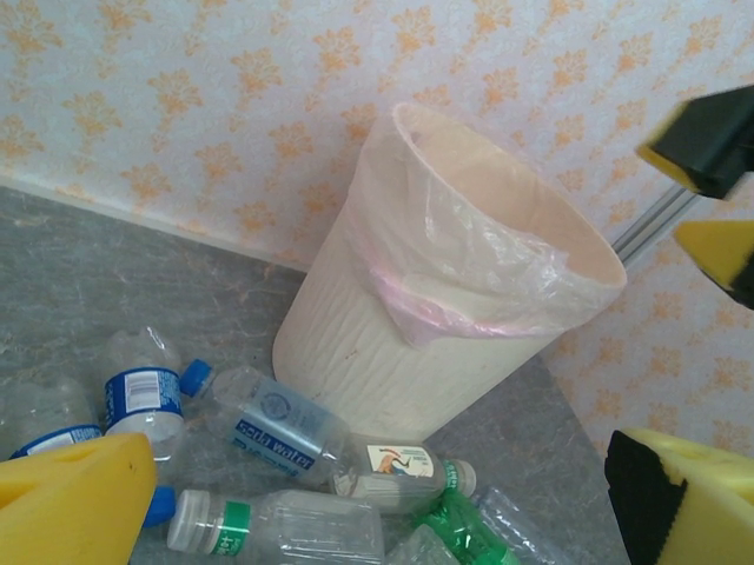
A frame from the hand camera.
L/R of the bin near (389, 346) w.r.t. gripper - right
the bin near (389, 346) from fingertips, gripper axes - right: 1.0 cm / down: 14.7 cm / forward: 26.1 cm
